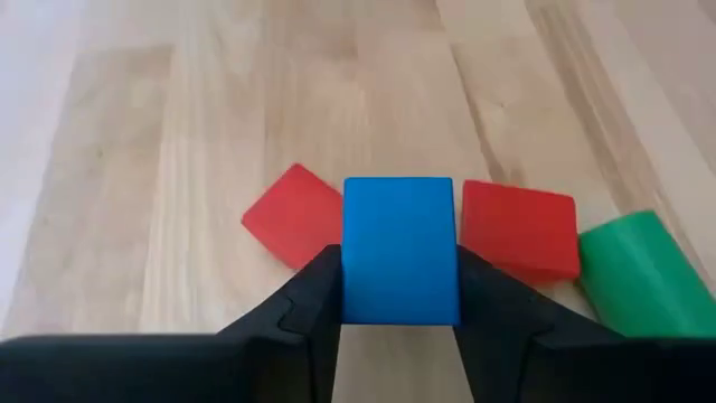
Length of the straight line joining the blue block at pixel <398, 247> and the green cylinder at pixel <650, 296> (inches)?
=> 3.1 in
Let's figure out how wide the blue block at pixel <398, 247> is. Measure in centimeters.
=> 2.8 cm
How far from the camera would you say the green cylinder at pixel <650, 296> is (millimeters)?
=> 105 mm
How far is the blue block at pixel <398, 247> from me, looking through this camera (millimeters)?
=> 89 mm
